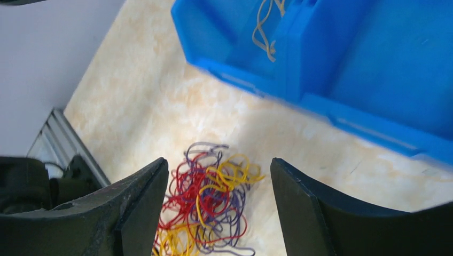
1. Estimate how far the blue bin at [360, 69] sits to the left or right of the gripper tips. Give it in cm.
Around 14.9cm to the right.
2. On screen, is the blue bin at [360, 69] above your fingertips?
Yes.
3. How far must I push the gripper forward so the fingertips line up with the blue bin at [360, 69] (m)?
Roughly 0.127m ahead of the tips.
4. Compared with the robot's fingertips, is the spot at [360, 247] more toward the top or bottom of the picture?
The spot at [360, 247] is closer to the bottom edge than the robot's fingertips.
